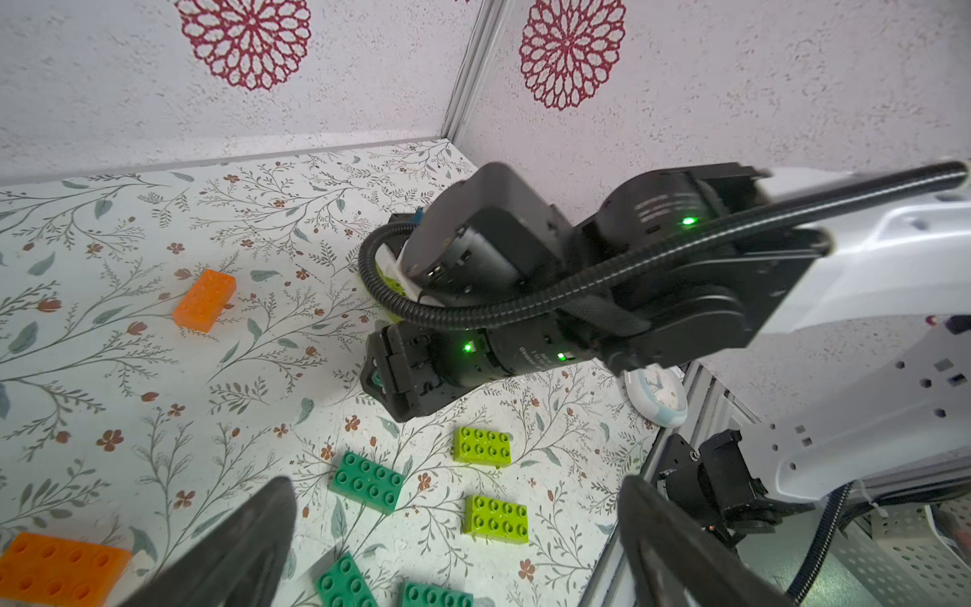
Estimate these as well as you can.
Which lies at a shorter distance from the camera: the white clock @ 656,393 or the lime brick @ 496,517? the lime brick
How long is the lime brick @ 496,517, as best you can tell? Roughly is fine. 3 inches
